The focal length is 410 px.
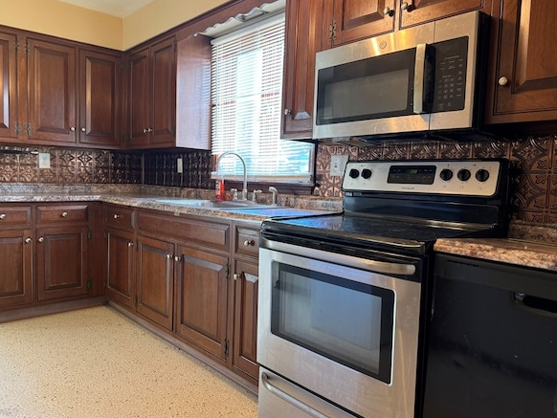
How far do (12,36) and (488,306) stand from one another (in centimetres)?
378

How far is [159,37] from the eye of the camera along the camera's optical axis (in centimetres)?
334

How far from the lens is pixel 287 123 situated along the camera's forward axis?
2.21 metres

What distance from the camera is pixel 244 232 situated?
6.57 feet

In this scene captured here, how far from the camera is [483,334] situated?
1.21 m

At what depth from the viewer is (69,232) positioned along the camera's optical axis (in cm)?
319

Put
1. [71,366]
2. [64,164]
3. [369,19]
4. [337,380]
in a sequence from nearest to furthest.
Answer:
1. [337,380]
2. [369,19]
3. [71,366]
4. [64,164]

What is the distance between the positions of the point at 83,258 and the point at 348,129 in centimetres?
250

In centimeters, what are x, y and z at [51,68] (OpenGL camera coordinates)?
(-191, 118, -341)

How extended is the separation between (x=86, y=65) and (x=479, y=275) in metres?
3.62

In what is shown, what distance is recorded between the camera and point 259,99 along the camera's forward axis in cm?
292

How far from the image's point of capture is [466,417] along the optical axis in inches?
49.0

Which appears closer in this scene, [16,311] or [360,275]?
[360,275]

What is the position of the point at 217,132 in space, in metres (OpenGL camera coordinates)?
(-0.49, 0.61, -3.28)

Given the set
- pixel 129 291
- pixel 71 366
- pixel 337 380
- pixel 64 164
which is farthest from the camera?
pixel 64 164

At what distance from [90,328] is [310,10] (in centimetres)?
251

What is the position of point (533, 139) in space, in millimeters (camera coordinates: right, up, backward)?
(987, 271, -1605)

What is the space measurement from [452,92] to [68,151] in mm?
3415

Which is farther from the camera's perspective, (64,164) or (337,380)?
(64,164)

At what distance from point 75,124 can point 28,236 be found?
1.10 meters

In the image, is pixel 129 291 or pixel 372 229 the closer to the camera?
pixel 372 229

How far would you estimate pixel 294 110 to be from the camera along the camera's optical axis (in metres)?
2.16

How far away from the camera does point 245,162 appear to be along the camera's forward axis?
9.94ft
